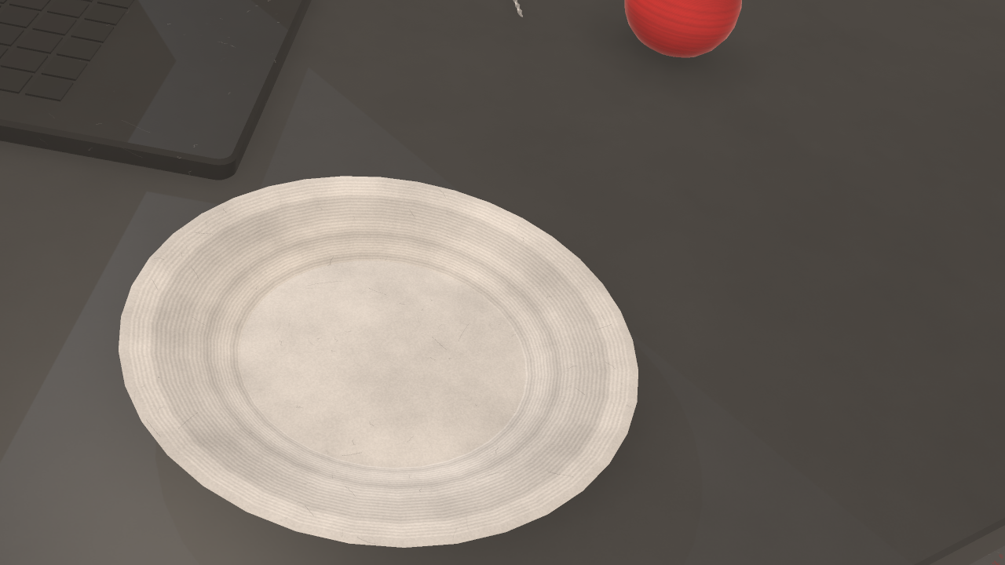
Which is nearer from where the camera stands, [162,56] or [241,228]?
[241,228]

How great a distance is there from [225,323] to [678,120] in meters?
0.305

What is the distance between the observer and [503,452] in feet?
1.249

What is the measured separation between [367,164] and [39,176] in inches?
5.79

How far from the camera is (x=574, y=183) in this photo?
532 millimetres

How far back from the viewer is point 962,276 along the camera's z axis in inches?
21.02

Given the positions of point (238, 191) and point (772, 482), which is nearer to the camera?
point (772, 482)

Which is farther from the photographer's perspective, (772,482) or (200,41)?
(200,41)

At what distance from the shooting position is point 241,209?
442 millimetres

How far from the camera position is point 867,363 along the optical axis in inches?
18.44

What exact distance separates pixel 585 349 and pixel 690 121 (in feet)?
0.747

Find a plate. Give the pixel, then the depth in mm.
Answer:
(378, 361), 408 mm

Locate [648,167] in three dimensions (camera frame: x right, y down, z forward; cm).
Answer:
(7.8, -6.1, 55.6)

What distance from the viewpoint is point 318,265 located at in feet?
1.453

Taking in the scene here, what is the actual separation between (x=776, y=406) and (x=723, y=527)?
73 millimetres

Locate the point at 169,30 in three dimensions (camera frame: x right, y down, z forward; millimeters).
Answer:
(-174, -132, 546)

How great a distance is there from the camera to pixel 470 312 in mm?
439

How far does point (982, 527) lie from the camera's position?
16.03 inches
